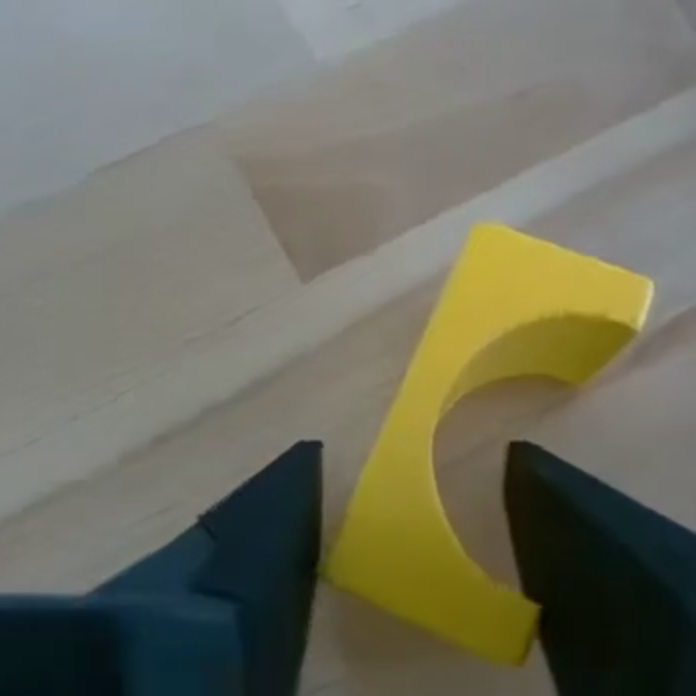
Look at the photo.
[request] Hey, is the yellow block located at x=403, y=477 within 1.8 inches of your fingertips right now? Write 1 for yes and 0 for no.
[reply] 1
